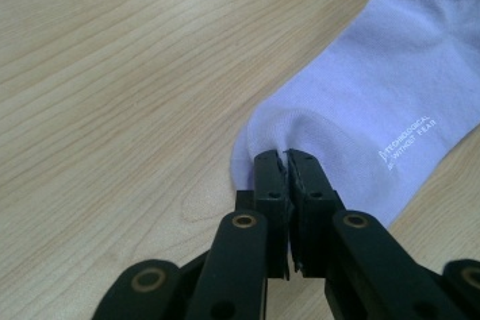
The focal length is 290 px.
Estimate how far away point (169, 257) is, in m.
0.13
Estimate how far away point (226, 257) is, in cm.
6.0
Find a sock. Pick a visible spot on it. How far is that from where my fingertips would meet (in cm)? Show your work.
Where the fingertips would meet: pixel (277, 177), depth ≈ 11.4 cm
Sock: pixel (421, 70), depth ≈ 17.4 cm
Ahead = object depth - fingertip depth = 17.4 - 11.4 = 6.0 cm
Right of the fingertips ≈ 9.1 cm
Down from the fingertips ≈ -6.0 cm
Distance = √(ahead² + right² + down²) = √(6.0² + 9.1² + (-6.0)²) = 12.4 cm
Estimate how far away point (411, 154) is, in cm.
15.3
